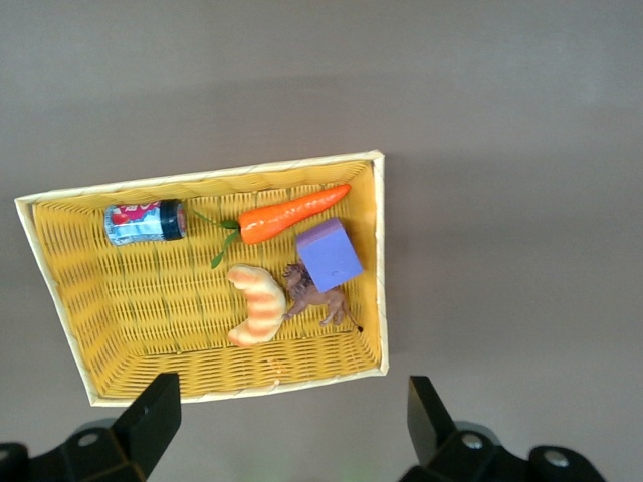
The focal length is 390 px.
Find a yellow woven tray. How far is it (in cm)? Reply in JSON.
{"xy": [146, 310], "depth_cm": 51.7}
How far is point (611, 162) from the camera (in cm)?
51.7
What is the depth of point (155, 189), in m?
0.421
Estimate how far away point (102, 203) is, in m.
0.443
